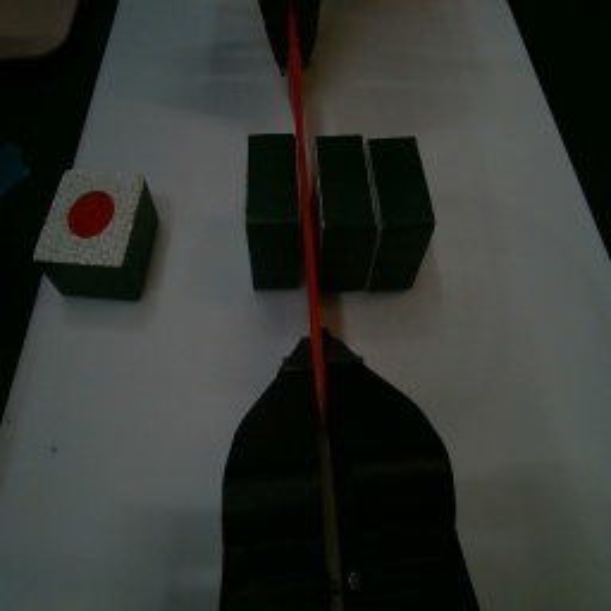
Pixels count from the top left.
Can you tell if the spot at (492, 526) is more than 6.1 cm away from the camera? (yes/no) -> yes
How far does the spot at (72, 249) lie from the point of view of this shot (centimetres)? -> approx. 14.8 cm
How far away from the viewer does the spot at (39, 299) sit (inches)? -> approx. 6.4 in
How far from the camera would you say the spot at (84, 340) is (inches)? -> approx. 6.1 in
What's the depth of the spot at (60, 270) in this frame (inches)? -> approx. 5.9 in
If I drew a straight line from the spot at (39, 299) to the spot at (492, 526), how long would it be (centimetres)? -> approx. 19.9 cm
